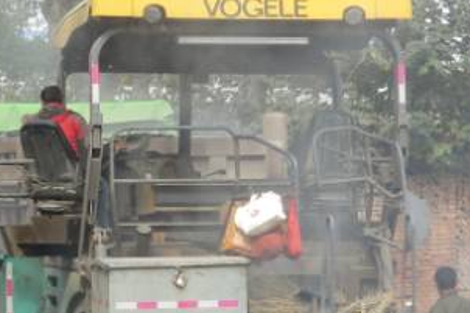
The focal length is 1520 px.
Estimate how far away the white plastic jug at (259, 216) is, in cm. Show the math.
Endpoints: (233, 222), (284, 203)
Actual span ~ 30.1 cm
Span in the image = sqrt((284 - 233)**2 + (222 - 203)**2) = 54 px
Depth = focal length * actual span / span in the image = 1520 * 30.1 / 54 = 847.3 cm
